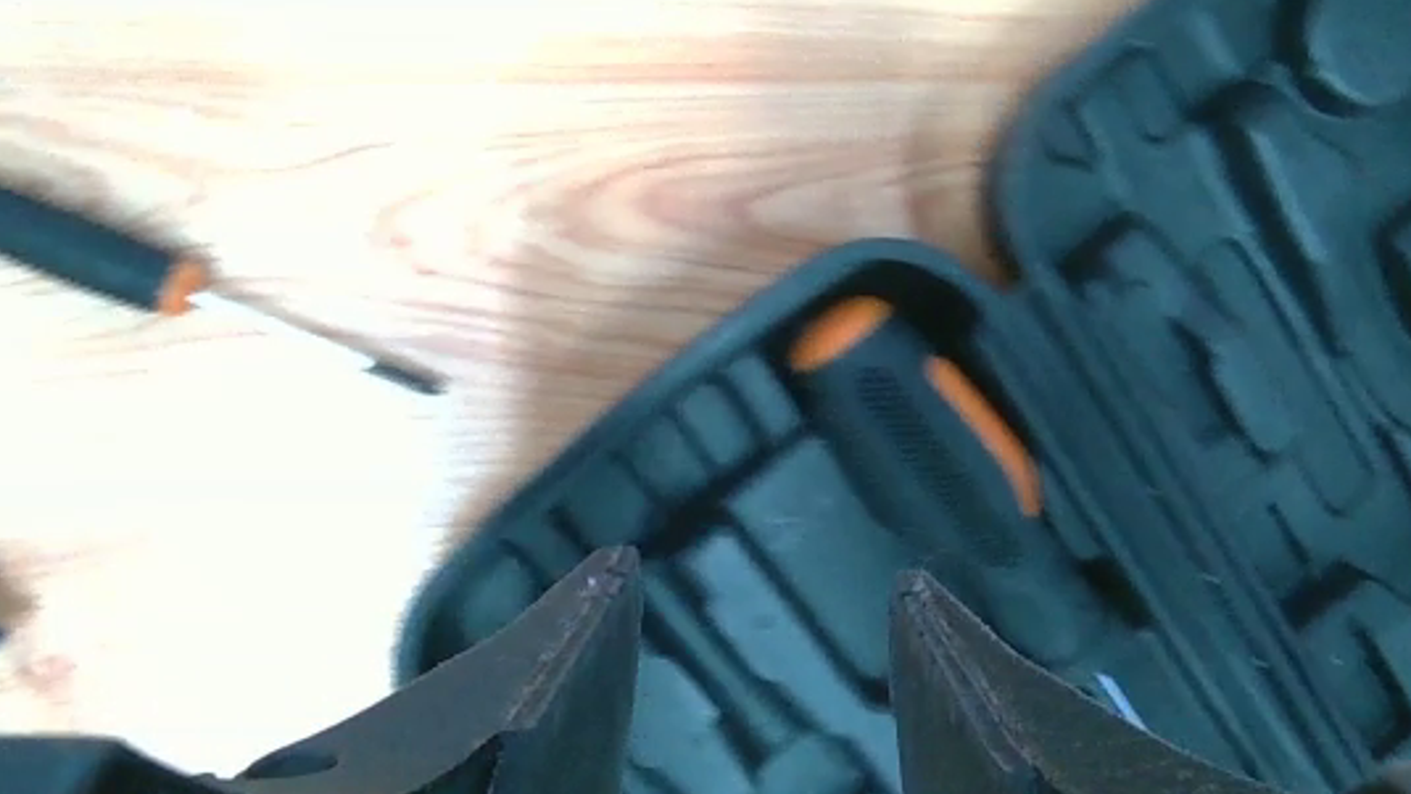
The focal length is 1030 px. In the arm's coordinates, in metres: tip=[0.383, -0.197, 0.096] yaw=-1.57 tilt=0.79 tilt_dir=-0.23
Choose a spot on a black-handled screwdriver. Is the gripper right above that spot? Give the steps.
Black-handled screwdriver: pixel (64, 244)
Where the gripper would land: (696, 511)
Offset right in the image ≈ -0.115 m
Offset up in the image ≈ 0.049 m
Image right, in the arm's axes = (cos(yaw), sin(yaw)) = (cos(-1.57), sin(-1.57)) = (0.001, -1.000)
Image up, in the arm's axes = (-sin(yaw), cos(yaw)) = (1.000, 0.001)
Move = offset right × image right + offset up × image up = -0.115 × (0.001, -1.000) + 0.049 × (1.000, 0.001) = (0.049, 0.115) m
Goal = tip + move = (0.383, -0.197) + (0.049, 0.115) = (0.432, -0.082) m
Distance to move = √(0.049² + 0.115²) = 0.125 m
Lined up (within 0.02 m)? 0.125 ≥ 0.02, so no
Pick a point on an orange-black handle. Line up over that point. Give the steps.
Orange-black handle: pixel (924, 444)
Where the gripper would land: (696, 511)
Offset right in the image ≈ 0.043 m
Offset up in the image ≈ 0.014 m
Image right, in the arm's axes = (cos(yaw), sin(yaw)) = (cos(-1.57), sin(-1.57)) = (0.001, -1.000)
Image up, in the arm's axes = (-sin(yaw), cos(yaw)) = (1.000, 0.001)
Move = offset right × image right + offset up × image up = 0.043 × (0.001, -1.000) + 0.014 × (1.000, 0.001) = (0.014, -0.043) m
Goal = tip + move = (0.383, -0.197) + (0.014, -0.043) = (0.397, -0.240) m
Distance to move = √(0.014² + (-0.043)²) = 0.045 m
Lined up to begin with (within 0.02 m)? 0.045 ≥ 0.02, so no
